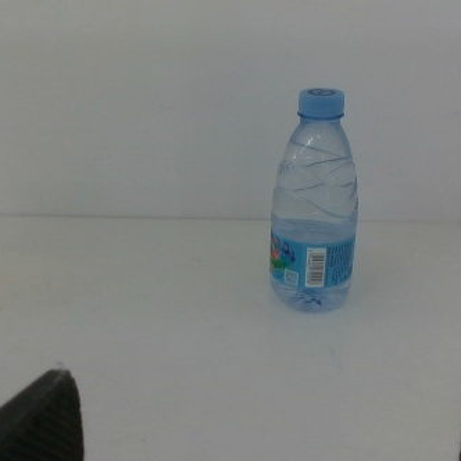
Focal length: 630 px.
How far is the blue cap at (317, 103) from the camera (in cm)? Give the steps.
Actual size ≈ 3.0 cm
Opposite edges: (299, 103), (343, 103)
Size in the image = 343 − 299 = 44 px
Depth = focal length × actual size ÷ size in the image = 630 × 3.0 ÷ 44 = 43.0 cm
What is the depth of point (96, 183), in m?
0.633
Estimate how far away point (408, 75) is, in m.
0.575
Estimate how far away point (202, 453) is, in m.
0.350
